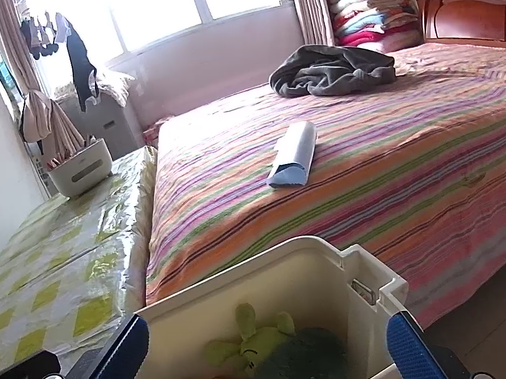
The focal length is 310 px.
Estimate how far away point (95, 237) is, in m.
0.49
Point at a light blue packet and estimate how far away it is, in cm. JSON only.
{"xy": [292, 153], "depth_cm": 38.5}
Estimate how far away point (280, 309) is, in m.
0.30
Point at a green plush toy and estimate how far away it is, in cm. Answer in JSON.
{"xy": [255, 347], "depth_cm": 27.7}
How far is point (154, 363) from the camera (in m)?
0.27
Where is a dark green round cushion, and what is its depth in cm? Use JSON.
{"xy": [299, 378], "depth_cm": 24.1}
